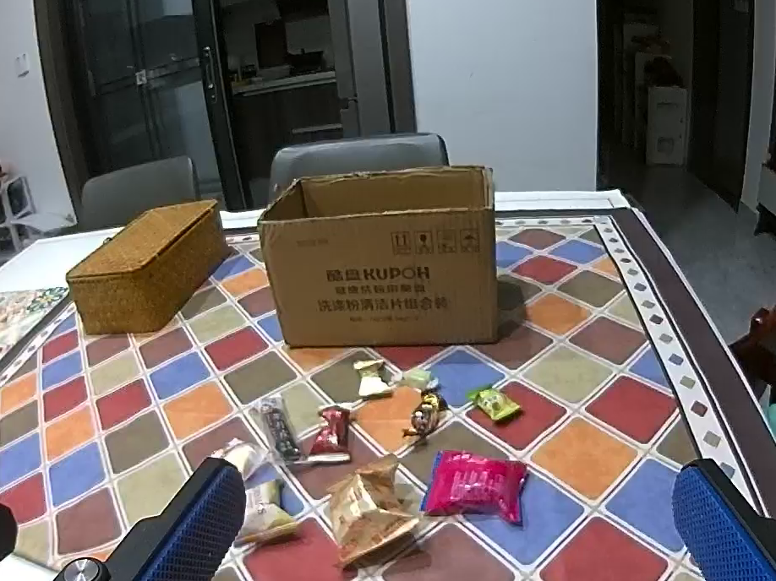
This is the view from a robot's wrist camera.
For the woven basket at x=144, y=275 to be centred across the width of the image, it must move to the right.
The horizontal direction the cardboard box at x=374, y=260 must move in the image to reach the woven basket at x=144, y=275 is left.
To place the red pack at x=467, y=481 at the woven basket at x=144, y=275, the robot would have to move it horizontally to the left in the image.
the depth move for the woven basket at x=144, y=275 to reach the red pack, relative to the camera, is closer
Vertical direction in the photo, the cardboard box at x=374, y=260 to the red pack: down.
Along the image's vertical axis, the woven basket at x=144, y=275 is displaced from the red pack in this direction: up.
